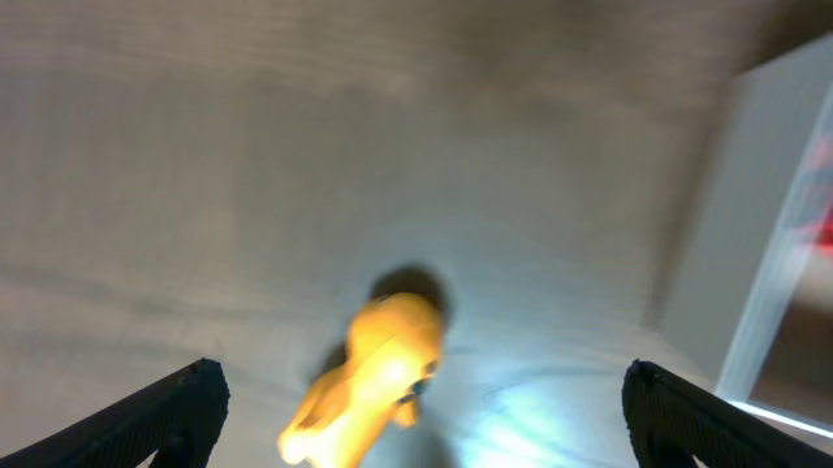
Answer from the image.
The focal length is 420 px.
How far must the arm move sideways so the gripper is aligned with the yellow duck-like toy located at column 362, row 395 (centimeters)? 3.6cm to the left.
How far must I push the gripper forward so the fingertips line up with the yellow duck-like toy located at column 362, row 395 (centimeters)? ~12.7cm.
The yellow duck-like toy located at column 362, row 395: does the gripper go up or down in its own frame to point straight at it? Down.
